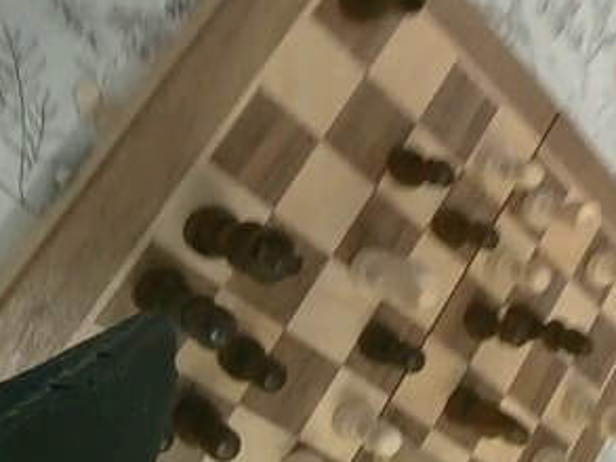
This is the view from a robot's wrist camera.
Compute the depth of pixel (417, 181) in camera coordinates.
~303 millimeters
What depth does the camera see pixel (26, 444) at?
~98 millimeters
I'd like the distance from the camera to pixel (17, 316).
~251 millimeters
